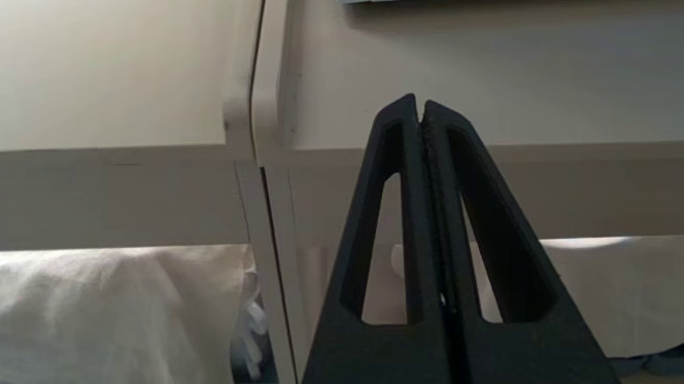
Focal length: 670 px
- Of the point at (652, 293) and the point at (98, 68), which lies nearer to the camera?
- Of the point at (98, 68) and the point at (652, 293), the one nearer the lens is the point at (98, 68).
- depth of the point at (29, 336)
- The estimated depth of the point at (29, 336) from the camera is 27.9 inches.
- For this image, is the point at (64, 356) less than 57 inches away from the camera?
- Yes
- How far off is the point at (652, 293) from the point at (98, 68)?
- Going straight from the point at (98, 68) to the point at (652, 293) covers 22.6 inches.
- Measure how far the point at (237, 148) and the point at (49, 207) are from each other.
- The 3D distance between the point at (237, 148) and the point at (49, 207) comes to 5.2 inches.
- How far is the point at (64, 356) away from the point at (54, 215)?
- The distance separating the point at (64, 356) and the point at (54, 215) is roughly 13.8 inches.
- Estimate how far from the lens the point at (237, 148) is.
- From the lens, the point at (237, 148) is about 15.3 inches away.
